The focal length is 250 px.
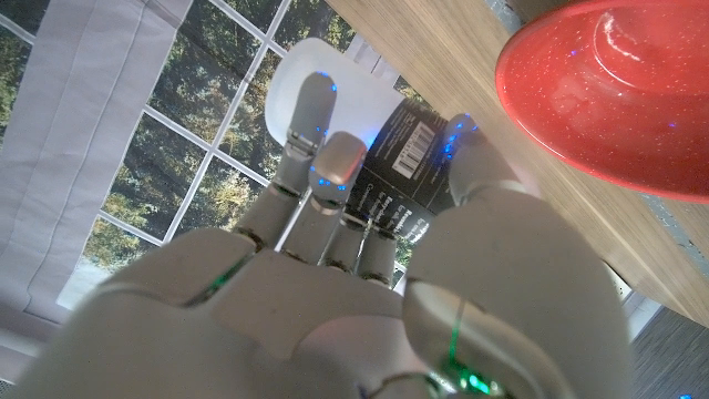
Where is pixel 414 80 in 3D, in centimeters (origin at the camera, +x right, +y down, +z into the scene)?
(9.9, -20.8, 43.6)

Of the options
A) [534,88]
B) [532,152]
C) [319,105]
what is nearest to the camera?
[319,105]

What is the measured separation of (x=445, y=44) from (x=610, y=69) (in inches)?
6.36

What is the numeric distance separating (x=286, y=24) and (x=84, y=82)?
0.330 meters

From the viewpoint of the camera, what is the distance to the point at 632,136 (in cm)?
19.6

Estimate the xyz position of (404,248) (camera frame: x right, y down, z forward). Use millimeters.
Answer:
(102, 82, 545)

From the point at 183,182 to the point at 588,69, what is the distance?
56.7 centimetres

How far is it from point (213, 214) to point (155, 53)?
256mm

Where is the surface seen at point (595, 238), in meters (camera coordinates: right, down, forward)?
(0.470, 0.056, 0.492)

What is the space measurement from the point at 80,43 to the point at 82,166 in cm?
17.9

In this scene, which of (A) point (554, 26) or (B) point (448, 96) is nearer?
(A) point (554, 26)

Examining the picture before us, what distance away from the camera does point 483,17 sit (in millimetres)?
229

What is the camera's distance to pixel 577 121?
0.212 m

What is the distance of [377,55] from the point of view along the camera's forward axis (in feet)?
1.451

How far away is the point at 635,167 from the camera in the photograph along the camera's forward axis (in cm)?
19.3

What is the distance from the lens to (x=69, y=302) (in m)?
0.476

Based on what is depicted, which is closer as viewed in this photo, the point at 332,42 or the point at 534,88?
the point at 534,88

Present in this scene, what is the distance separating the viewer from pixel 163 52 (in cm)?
39.8

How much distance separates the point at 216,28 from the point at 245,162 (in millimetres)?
200

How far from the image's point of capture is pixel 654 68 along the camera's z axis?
177mm

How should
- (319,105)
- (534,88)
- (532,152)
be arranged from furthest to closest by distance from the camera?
(532,152) > (534,88) > (319,105)

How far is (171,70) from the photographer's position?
0.405 metres

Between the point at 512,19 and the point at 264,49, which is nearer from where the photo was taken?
the point at 512,19
